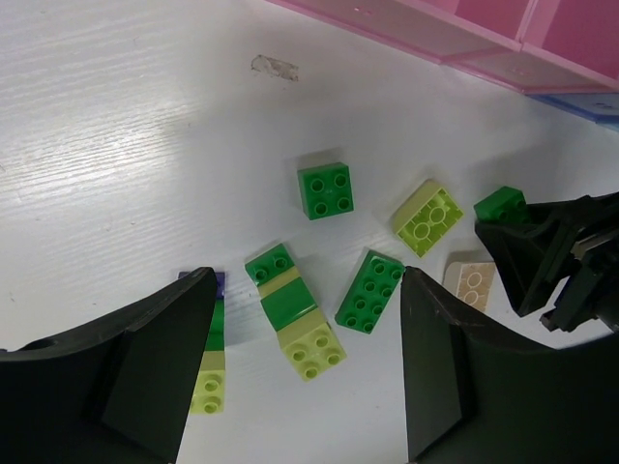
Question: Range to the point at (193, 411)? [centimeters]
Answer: Maybe 22.3 cm.

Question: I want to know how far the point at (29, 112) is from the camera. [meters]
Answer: Looks like 0.215 m.

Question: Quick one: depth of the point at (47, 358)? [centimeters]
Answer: Its depth is about 5.8 cm.

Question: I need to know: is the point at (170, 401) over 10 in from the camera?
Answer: No.

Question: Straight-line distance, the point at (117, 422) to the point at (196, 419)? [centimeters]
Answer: It comes to 26.0 cm.

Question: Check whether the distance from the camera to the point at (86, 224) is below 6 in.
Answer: No.

